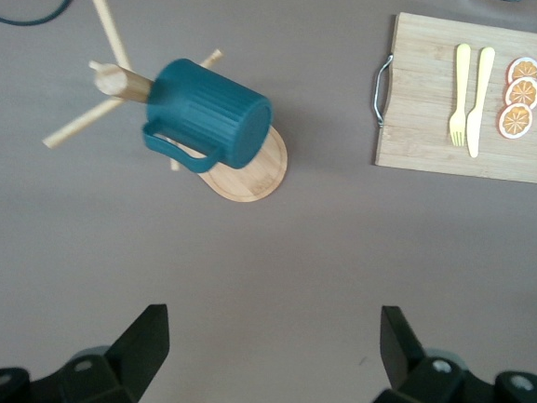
The span of the dark teal ribbed cup near column 197, row 108 from edge to edge is twelve centimetres.
The cutting board near column 415, row 141 has a depth from the camera of fifty-nine centimetres.
From where the picture was taken, the dark teal ribbed cup near column 197, row 108 is about thirty-three centimetres away.
